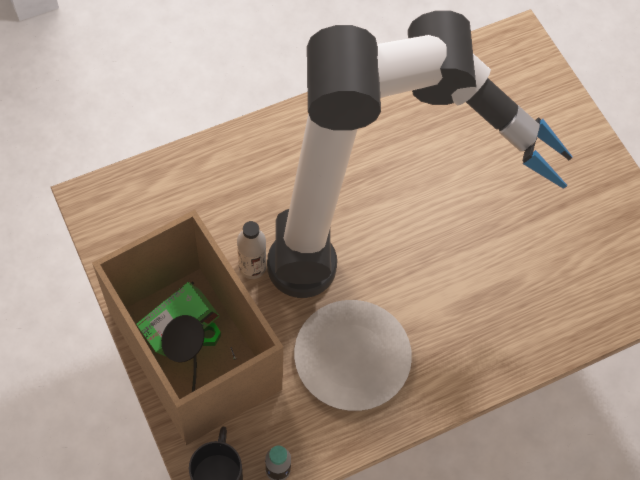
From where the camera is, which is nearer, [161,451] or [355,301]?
[161,451]

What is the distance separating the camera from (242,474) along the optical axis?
1.875 metres

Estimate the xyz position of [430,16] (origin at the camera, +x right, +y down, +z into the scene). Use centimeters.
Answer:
(17.3, -35.1, 169.8)

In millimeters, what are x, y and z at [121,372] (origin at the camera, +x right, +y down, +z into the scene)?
(-492, 328, 2680)

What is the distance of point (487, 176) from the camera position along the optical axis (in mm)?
2204

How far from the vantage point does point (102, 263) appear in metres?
1.843

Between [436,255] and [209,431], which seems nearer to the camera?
[209,431]

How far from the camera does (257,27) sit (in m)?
3.166

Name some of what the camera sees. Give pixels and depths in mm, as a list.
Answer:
- bottle [278,463]: 1825 mm

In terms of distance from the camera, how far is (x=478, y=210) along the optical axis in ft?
7.113

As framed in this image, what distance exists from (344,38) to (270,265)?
65.8cm

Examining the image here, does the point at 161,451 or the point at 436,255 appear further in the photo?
the point at 436,255

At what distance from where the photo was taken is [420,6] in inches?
126.99

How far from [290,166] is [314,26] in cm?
109.2

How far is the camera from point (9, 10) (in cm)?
315.7

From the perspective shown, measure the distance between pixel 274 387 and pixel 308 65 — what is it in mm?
663

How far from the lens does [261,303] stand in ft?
6.755

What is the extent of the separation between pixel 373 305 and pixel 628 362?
3.262 ft
